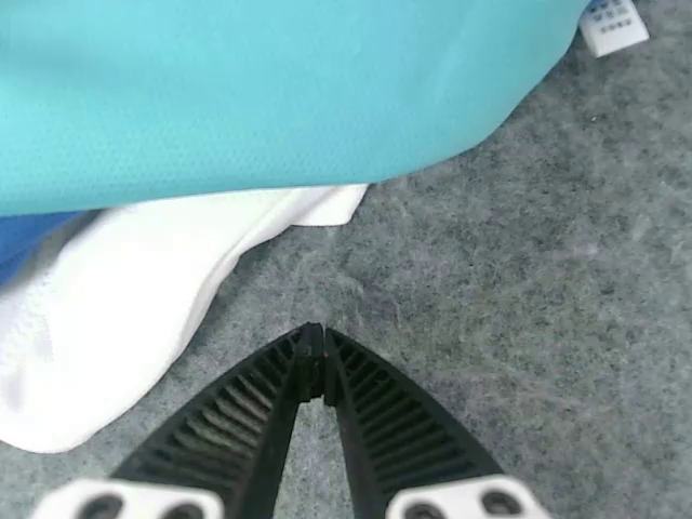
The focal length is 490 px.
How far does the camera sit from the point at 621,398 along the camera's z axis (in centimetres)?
12.5

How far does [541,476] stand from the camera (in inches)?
4.88

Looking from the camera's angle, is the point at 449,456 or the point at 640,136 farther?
the point at 640,136

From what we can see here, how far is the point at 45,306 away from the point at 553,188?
144 millimetres

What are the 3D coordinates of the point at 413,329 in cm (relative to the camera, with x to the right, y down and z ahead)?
(1.5, 1.9, 13.0)

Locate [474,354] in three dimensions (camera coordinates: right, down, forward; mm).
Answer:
(31, 25, 128)

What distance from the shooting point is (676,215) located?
0.421 ft

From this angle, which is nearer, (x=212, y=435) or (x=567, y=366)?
(x=212, y=435)

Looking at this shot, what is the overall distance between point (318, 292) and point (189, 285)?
3.5cm

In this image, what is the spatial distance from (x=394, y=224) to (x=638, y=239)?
0.210 ft

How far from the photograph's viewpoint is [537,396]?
4.96 inches

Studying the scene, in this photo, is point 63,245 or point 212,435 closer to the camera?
point 212,435

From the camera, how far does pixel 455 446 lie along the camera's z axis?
0.09m

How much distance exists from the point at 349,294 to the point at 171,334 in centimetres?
5.0

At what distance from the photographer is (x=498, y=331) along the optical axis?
0.421 feet

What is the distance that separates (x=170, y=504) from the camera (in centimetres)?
7.4

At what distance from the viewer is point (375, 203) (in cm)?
13.4

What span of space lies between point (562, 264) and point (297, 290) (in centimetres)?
7.1

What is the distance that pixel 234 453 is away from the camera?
3.48 inches

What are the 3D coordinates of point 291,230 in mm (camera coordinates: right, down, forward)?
(-18, -8, 136)

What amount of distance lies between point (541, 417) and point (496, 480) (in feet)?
0.18
